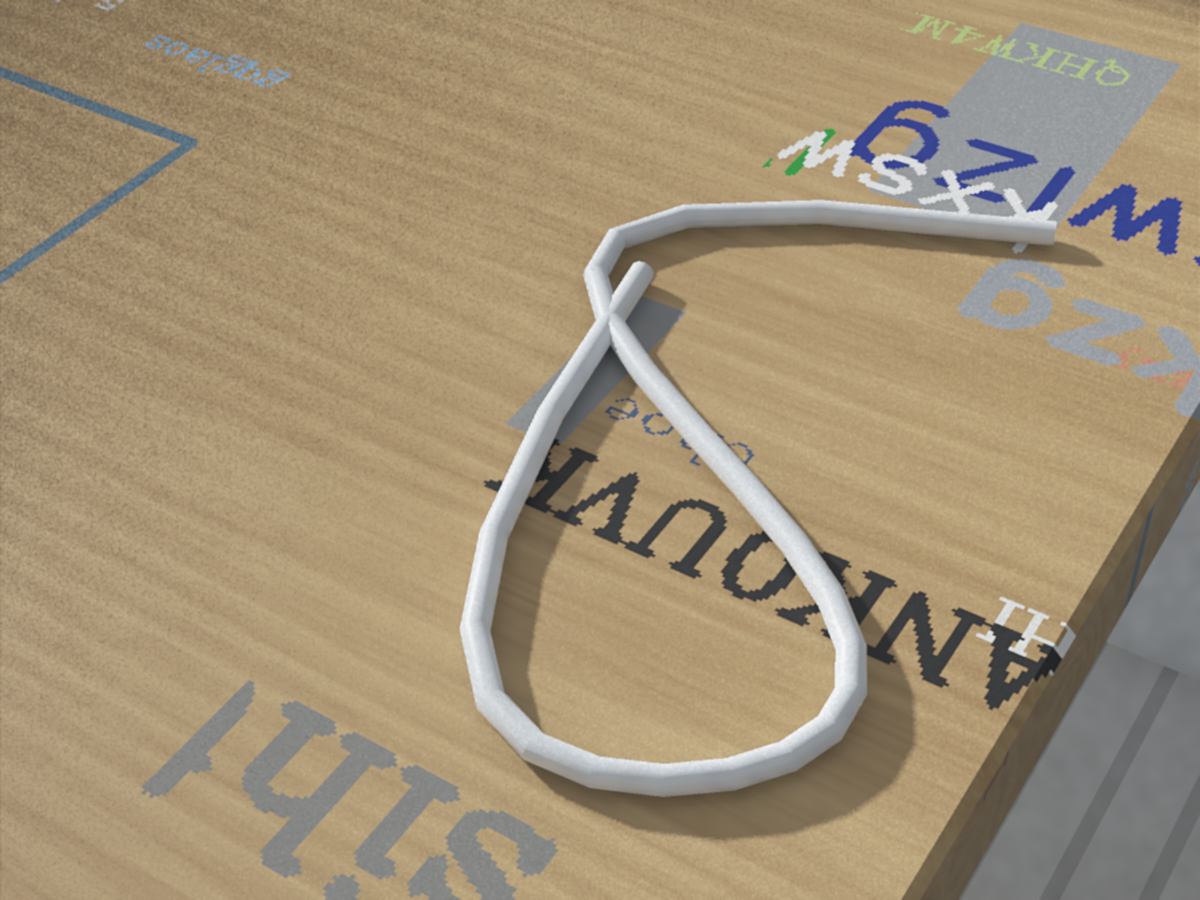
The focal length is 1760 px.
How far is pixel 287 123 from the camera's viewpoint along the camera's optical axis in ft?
1.384

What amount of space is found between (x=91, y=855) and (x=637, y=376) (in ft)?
0.446

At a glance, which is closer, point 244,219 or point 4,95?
point 244,219

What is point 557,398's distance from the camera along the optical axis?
1.106 feet

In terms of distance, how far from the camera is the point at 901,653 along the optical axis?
0.965 ft

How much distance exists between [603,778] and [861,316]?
12.8 centimetres

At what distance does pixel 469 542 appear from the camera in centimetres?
31.7

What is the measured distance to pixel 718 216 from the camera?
380 mm

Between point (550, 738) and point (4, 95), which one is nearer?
point (550, 738)

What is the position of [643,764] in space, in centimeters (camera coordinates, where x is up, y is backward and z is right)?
(-4.9, -27.3, 0.7)

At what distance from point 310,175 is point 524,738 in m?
0.176

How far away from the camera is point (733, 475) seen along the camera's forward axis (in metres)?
0.320

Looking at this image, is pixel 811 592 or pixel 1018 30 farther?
pixel 1018 30

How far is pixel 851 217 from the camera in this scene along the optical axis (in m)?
0.379

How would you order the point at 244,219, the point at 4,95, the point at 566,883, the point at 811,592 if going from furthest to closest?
the point at 4,95 > the point at 244,219 > the point at 811,592 > the point at 566,883

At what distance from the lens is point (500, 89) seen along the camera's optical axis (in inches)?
16.90

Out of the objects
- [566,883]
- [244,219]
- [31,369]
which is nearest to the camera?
[566,883]

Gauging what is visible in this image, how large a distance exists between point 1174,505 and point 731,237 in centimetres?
10.8

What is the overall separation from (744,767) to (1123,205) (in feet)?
0.582

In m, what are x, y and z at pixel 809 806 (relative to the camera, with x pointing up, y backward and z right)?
(-0.055, -0.272, 0.032)

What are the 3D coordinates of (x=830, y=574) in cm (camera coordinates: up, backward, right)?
(-2.1, -30.1, 4.0)

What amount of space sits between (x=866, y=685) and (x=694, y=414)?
7.0cm

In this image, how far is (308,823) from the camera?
0.274 meters
